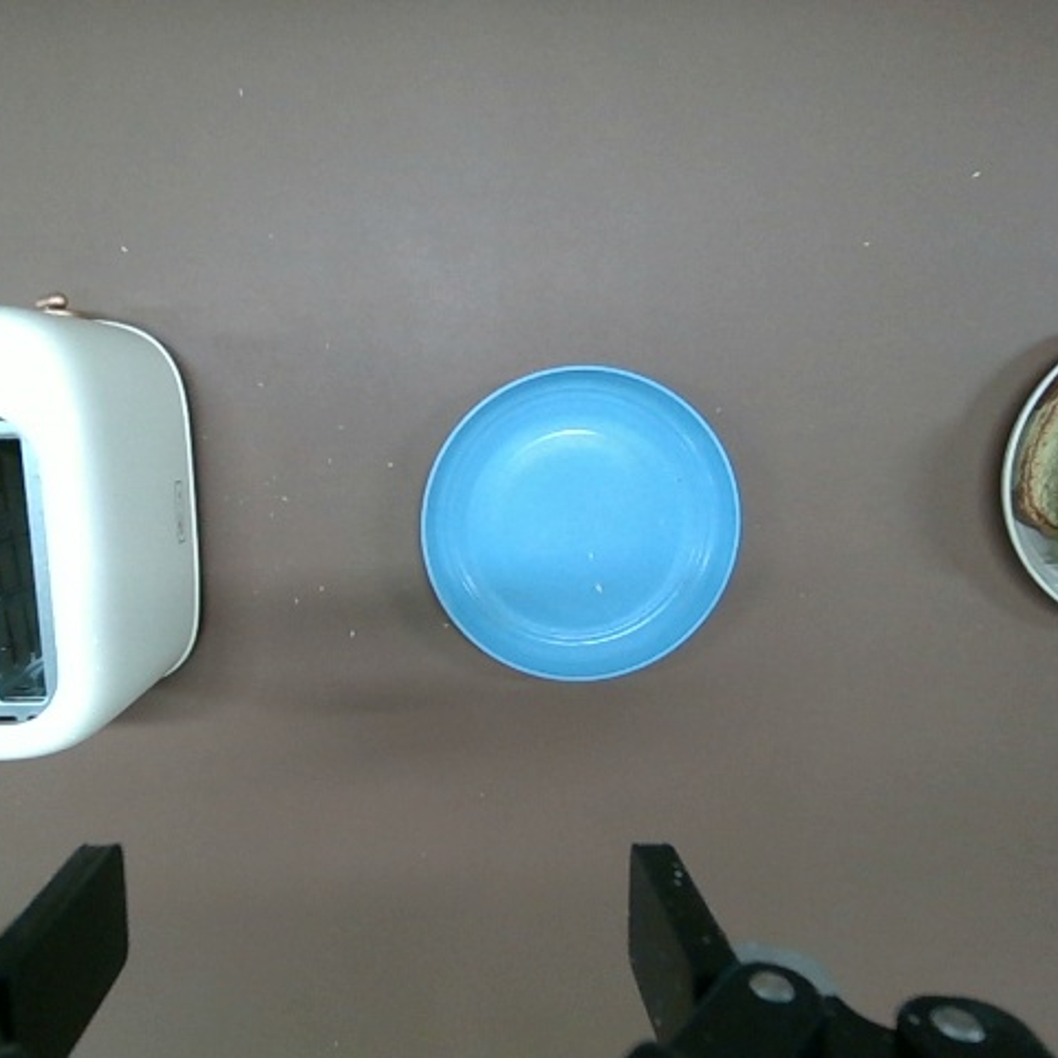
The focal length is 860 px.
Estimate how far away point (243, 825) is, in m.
0.595
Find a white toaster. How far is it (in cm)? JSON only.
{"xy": [9, 446], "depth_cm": 43.5}
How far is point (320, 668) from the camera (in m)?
0.576
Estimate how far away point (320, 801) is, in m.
0.591
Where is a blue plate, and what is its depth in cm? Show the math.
Pixel: (583, 505)
Endpoints: (422, 523), (739, 523)
Size in pixels = 739 - 422 = 317 px
Actual size ≈ 19.9 cm
Distance = focal length * actual size / size in pixels = 860 * 19.9 / 317 = 54.0 cm
